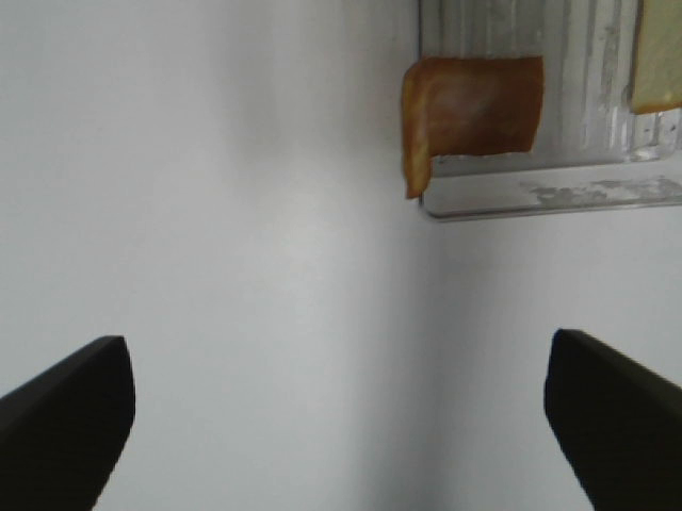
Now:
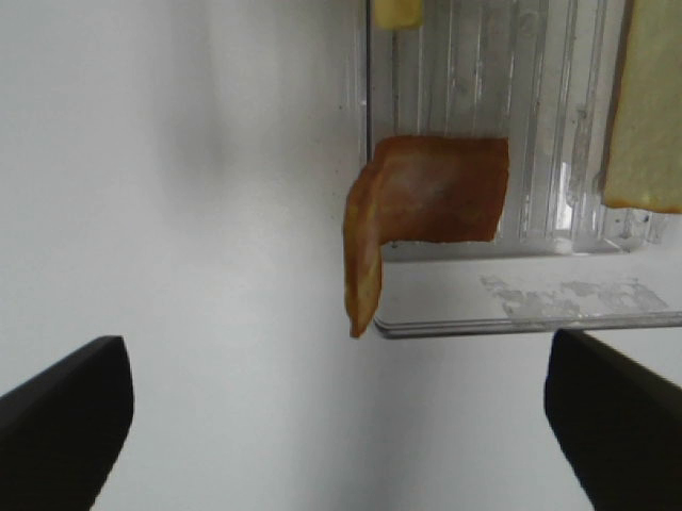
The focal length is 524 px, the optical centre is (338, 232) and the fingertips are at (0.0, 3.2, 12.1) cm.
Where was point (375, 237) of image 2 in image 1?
[426, 125]
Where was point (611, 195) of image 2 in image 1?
[637, 102]
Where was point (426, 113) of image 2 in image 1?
[469, 39]
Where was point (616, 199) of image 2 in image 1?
[642, 104]
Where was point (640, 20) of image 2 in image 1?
out of view
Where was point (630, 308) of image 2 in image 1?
[653, 193]
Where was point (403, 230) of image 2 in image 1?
[449, 144]
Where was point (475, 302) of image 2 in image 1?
[513, 196]
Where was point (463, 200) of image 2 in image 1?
[502, 115]
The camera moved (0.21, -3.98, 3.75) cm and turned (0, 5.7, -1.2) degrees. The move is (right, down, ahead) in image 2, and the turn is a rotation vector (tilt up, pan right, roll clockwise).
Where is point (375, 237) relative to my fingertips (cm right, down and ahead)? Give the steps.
Same point in image 1: (426, 125)
Lens distortion: small
Corrected for the turn = (426, 125) rotated by (0, -5.7, 1.2) degrees = (375, 128)
Disparity in y = 128 - 237 = -109 px
Pixels from centre = 128 - 232 = -104 px
Depth = (focal length * move down - pixels from centre * move ahead) / disparity = (524 * (-3.98) - (-104) * 3.75) / (-109) = (-2085.52 - (-390)) / (-109) = -1695.52 / (-109) = 15.6 cm
Right of the camera = (x - centre x) * depth / focal length = (375 - 338) * 15.6 / 524 = 1.1 cm
Down from the camera = (y - centre y) * depth / focal length = (237 - 232) * 15.6 / 524 = 0.1 cm
Offset = (right, down, depth) - fingertips = (1.1, 0.1, 15.6) - (0.0, 3.2, 12.1) = (1.1, -3.1, 3.5) cm
Between the fingers? no
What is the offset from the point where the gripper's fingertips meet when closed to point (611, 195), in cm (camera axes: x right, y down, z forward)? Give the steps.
Same point in image 1: (637, 102)
Lens distortion: small
Corrected for the turn = (637, 102) rotated by (0, -5.7, 1.2) degrees = (574, 114)
Disparity in y = 114 - 195 = -81 px
Pixels from centre = 114 - 232 = -118 px
Depth = (focal length * move down - pixels from centre * move ahead) / disparity = (524 * (-3.98) - (-118) * 3.75) / (-81) = (-2085.52 - (-442.5)) / (-81) = -1643.02 / (-81) = 20.3 cm
Right of the camera = (x - centre x) * depth / focal length = (611 - 338) * 20.3 / 524 = 10.6 cm
Down from the camera = (y - centre y) * depth / focal length = (195 - 232) * 20.3 / 524 = -1.4 cm
Offset = (right, down, depth) - fingertips = (10.6, -1.4, 20.3) - (0.0, 3.2, 12.1) = (10.6, -4.6, 8.2) cm
Between the fingers? no
